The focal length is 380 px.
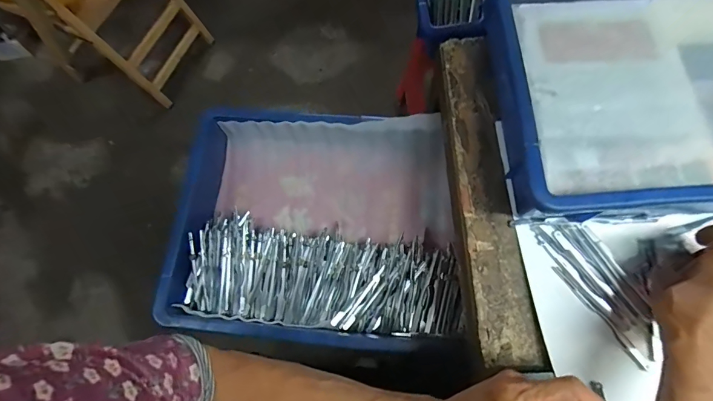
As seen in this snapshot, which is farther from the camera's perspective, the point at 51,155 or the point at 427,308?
the point at 51,155

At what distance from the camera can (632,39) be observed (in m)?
0.41

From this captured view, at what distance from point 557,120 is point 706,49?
0.644 feet

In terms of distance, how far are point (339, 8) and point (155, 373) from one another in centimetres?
126.2

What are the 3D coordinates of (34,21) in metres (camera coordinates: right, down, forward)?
(-1.006, -0.559, 1.174)

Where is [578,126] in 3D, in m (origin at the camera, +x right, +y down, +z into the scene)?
(0.223, -0.075, 0.377)

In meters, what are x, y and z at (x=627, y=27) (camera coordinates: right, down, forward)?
(0.304, -0.193, 0.420)

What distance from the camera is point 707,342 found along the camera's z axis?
0.24 metres

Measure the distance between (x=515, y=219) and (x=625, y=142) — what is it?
0.14 m

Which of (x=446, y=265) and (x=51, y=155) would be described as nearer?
(x=446, y=265)

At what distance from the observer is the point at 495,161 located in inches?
14.71

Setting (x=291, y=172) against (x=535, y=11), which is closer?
(x=535, y=11)

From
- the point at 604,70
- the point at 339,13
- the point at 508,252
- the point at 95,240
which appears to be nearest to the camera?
the point at 508,252

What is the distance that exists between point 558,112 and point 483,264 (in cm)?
17.8

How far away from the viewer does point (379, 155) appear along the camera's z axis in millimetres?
529

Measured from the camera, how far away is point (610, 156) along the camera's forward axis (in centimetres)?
36.6

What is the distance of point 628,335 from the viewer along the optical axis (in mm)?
316

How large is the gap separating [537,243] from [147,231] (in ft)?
4.83

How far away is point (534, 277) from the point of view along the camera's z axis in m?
0.33

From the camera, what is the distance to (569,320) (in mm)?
321

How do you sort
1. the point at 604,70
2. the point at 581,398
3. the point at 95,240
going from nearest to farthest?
the point at 581,398, the point at 604,70, the point at 95,240

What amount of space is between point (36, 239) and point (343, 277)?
143.8cm

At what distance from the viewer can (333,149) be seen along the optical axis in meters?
0.53
